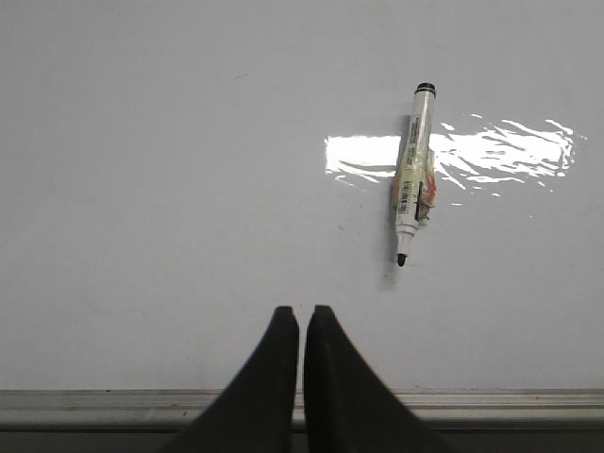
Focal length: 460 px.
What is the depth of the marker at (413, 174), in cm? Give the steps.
Real span ~ 2.5 cm
Endpoints: (396, 174), (432, 175)
Apparent span = sqrt((432 - 396)**2 + (175 - 174)**2) = 36 px
Distance = focal length * real span / apparent span = 460 * 2.5 / 36 = 31.9 cm
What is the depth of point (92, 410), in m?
0.282
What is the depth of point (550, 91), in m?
0.366
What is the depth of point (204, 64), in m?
0.376
